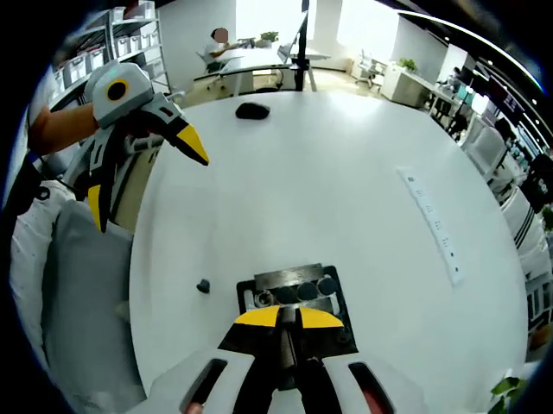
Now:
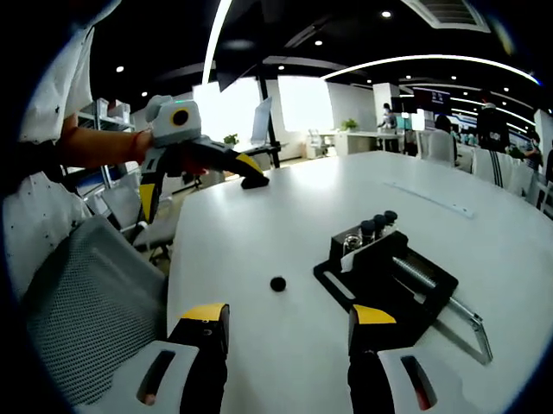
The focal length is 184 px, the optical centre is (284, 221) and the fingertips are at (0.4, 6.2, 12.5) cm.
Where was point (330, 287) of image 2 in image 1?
[242, 306]
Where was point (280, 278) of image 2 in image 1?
[207, 282]
